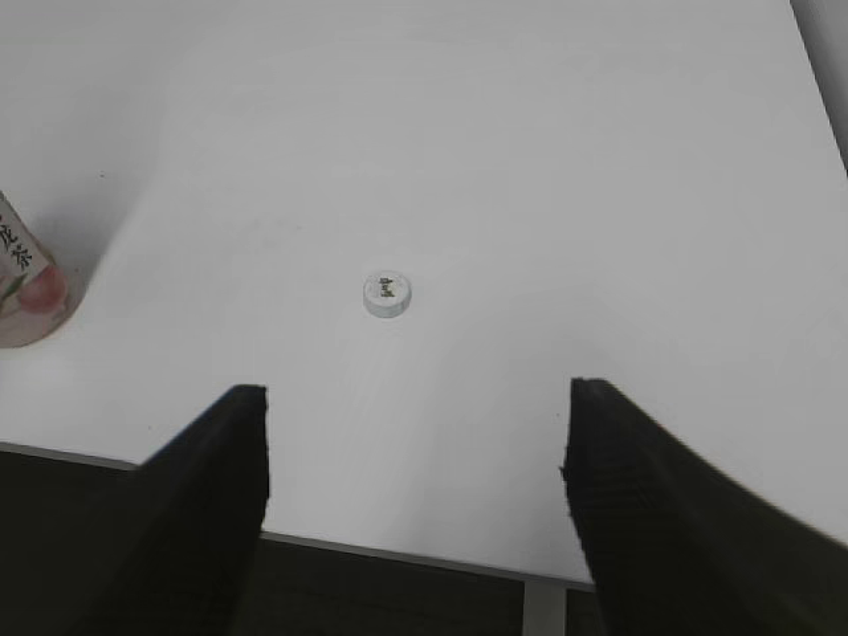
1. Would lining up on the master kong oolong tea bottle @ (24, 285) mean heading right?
no
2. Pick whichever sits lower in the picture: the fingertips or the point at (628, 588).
the point at (628, 588)
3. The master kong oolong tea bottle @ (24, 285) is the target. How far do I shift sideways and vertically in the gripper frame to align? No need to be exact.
left 0.22 m / down 0.07 m
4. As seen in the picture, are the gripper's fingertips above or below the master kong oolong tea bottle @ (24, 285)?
below
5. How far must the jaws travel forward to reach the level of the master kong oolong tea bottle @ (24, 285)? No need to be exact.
0.24 m
